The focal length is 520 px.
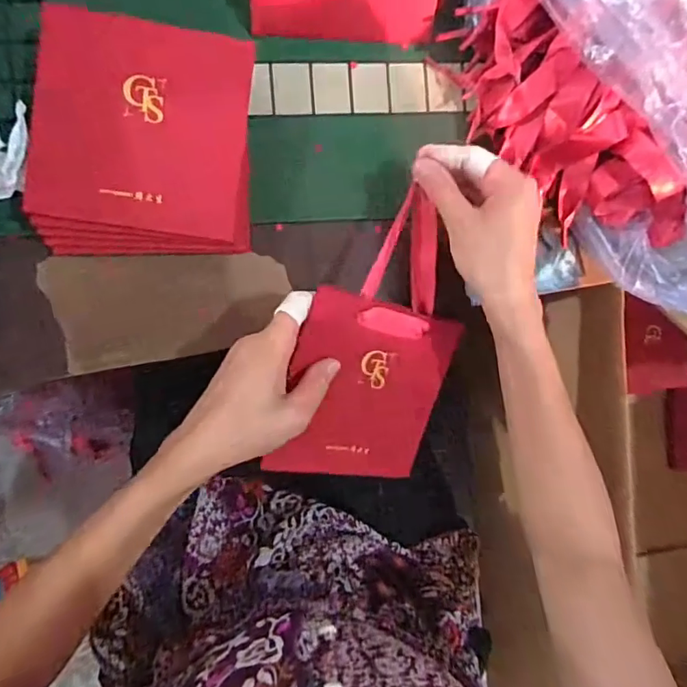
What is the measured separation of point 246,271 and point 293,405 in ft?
0.408

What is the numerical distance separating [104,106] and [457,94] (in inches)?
10.44

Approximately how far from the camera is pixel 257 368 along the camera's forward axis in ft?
1.109

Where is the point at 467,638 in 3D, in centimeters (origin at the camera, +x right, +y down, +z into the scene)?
(12.6, 29.8, 53.2)

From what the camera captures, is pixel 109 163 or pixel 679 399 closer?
pixel 109 163

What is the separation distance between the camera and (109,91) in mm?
350

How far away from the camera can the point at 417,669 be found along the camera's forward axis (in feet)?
1.145

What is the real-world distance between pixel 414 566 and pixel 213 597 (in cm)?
18.0

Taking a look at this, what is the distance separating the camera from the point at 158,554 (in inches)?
19.59

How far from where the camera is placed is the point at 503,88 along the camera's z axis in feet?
1.261

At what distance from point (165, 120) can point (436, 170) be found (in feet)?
0.633

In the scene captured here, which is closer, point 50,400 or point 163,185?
point 163,185

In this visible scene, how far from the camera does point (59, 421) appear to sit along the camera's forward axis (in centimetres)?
71.6

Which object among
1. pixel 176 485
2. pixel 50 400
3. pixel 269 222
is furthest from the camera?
pixel 50 400

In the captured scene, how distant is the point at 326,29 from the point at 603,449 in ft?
1.475

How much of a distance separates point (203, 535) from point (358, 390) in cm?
21.3

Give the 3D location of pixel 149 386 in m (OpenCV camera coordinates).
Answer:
(-0.197, 0.044, 0.534)

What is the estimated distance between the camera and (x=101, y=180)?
1.167 feet

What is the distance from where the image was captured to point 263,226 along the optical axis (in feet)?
1.325

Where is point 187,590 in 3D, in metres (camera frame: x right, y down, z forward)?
(-0.135, 0.213, 0.458)

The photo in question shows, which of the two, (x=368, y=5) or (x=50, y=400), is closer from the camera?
(x=368, y=5)

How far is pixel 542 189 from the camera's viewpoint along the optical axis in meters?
0.407

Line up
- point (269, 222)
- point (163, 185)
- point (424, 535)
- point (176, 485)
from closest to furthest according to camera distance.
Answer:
point (176, 485) → point (163, 185) → point (269, 222) → point (424, 535)
